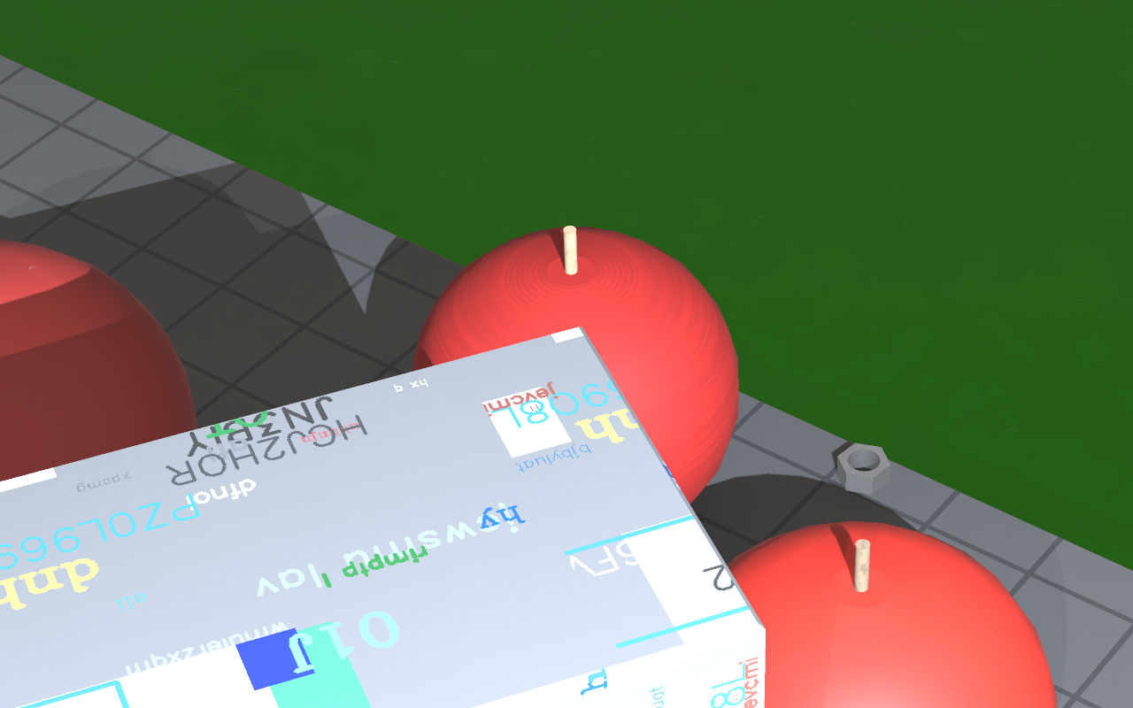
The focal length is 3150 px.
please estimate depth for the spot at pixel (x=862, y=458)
65.7 cm

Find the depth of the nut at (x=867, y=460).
65.7 cm

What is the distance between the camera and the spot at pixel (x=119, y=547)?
40.8 cm

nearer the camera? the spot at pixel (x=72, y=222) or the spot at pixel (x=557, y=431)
the spot at pixel (x=557, y=431)

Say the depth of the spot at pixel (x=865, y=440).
202.1 cm

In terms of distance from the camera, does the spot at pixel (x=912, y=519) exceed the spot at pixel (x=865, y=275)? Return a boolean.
false

